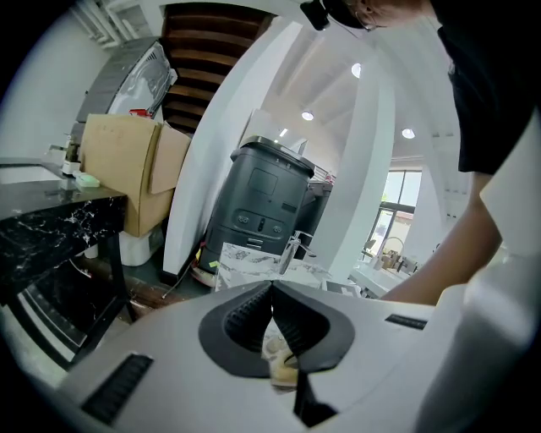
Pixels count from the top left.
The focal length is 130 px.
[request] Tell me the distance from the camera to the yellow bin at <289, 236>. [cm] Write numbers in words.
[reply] Not in frame.
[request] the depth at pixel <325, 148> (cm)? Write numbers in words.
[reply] Four hundred seventy-three centimetres.
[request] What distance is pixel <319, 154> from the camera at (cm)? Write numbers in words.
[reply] Four hundred eighty-six centimetres.
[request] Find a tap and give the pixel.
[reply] <291, 249>
